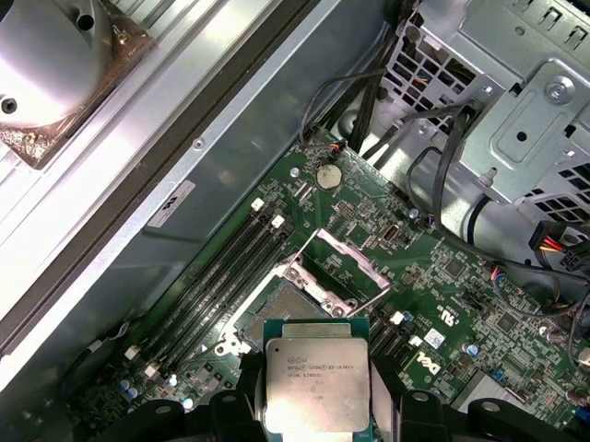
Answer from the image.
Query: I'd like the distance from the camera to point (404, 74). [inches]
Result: Roughly 10.9 inches from the viewpoint.
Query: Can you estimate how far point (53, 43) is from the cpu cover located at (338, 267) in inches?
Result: Straight line: 11.0 inches.
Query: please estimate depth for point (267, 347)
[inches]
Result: Approximately 5.8 inches.
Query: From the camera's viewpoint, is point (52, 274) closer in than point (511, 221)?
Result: yes
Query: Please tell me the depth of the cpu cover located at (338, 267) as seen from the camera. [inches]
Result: Somewhere near 11.4 inches.
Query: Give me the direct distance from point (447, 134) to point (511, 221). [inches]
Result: It's about 3.6 inches.
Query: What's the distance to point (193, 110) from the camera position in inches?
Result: The camera is 5.9 inches from point (193, 110).
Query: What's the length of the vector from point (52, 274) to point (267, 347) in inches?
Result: Just about 3.6 inches.
